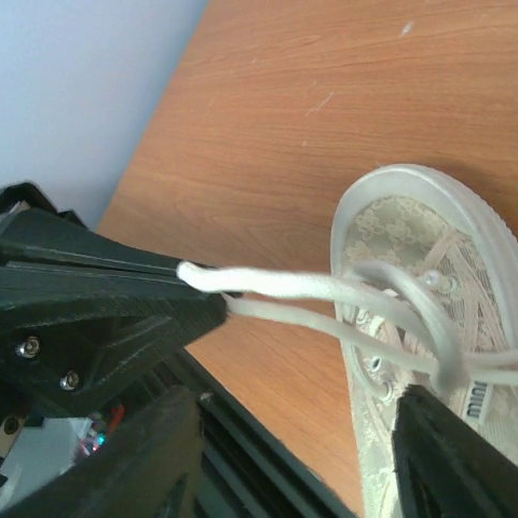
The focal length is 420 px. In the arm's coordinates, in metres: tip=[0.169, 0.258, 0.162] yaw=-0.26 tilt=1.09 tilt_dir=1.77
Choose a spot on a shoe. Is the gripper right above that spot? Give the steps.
Shoe: pixel (467, 302)
Spot straight below the gripper: (508, 442)
Offset right in the picture ≈ 0.008 m (as if seen from straight overhead; perspective puts the point's pixel left of the landing spot)
Offset up in the picture ≈ 0.055 m
Picture right, in the arm's axes = (cos(yaw), sin(yaw)) = (cos(-0.26), sin(-0.26)) = (0.966, -0.257)
Picture up, in the arm's axes = (-sin(yaw), cos(yaw)) = (0.257, 0.966)
Move = offset right × picture right + offset up × picture up = 0.008 × (0.966, -0.257) + 0.055 × (0.257, 0.966) = (0.022, 0.051) m
Target = tip + move = (0.169, 0.258) + (0.022, 0.051) = (0.191, 0.309) m
Distance to move = √(0.022² + 0.051²) = 0.056 m
Lined up (within 0.02 m)? 0.056 ≥ 0.02, so no
